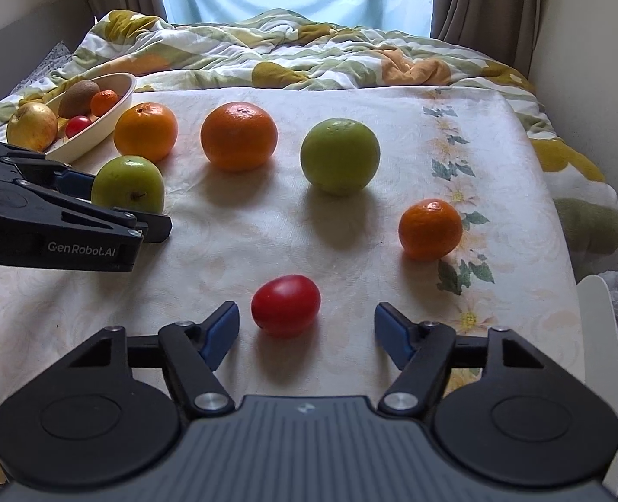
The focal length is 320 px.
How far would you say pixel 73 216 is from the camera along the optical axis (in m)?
0.112

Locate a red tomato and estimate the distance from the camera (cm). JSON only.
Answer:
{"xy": [285, 305], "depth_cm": 14.5}

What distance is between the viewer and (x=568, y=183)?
0.352 meters

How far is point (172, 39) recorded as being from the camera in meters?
0.746

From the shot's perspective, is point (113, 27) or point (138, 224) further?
point (113, 27)

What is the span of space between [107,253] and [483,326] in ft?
0.614

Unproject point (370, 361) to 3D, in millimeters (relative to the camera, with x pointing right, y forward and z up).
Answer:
(30, 149, -54)

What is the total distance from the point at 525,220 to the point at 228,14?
162.4 centimetres

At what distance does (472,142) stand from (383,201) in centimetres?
12.2

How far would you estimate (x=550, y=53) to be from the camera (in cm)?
72.0

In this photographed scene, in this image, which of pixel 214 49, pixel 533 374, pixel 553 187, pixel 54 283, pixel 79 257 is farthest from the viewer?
pixel 214 49

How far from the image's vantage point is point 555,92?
0.737m

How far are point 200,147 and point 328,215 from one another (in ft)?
0.441

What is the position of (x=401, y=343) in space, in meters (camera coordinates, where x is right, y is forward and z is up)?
(0.031, 0.103, -0.032)

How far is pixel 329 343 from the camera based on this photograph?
15.5 cm

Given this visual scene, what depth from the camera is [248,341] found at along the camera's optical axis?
15.6 centimetres

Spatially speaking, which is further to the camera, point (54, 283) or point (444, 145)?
point (444, 145)

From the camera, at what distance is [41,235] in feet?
0.287
